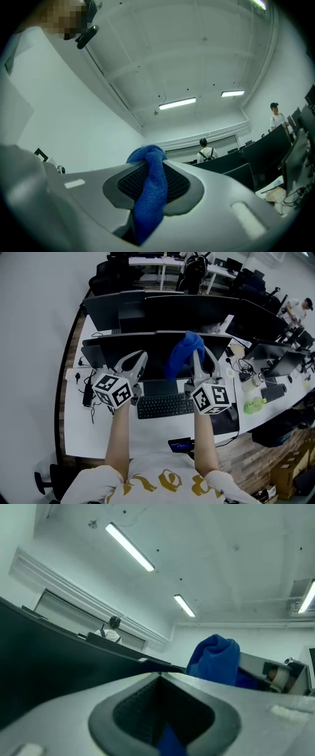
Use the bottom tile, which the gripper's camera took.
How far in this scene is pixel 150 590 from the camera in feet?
12.76

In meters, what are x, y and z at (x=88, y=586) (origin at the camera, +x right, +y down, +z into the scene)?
(-1.660, -1.000, 2.612)

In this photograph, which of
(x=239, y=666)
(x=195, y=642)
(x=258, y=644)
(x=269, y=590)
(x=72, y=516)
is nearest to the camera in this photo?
(x=239, y=666)

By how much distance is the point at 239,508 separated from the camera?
1150mm

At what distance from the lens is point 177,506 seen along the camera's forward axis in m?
1.44

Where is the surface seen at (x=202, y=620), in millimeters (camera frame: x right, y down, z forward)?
(1594, -301, 4308)

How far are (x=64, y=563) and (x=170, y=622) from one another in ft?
13.00

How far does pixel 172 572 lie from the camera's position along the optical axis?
2955 mm

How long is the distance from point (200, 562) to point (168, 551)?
0.77 m

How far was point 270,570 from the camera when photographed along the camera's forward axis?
195.1 centimetres

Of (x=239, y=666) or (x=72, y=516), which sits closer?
(x=239, y=666)

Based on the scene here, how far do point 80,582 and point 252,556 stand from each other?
12.398 feet

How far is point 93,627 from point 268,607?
510.9cm

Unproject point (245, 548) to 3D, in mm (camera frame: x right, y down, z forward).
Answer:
(1710, -1503, 1758)

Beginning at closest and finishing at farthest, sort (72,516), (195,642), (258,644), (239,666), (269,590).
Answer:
(239,666) → (72,516) → (269,590) → (258,644) → (195,642)

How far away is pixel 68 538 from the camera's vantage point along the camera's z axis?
2045 millimetres

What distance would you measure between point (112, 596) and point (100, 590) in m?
0.36

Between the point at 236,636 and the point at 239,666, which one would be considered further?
the point at 236,636

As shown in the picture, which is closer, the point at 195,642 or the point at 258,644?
the point at 258,644

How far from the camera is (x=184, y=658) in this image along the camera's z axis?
413.8 cm

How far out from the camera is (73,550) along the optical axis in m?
2.20

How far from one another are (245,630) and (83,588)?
4.49 meters

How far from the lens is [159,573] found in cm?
307.6
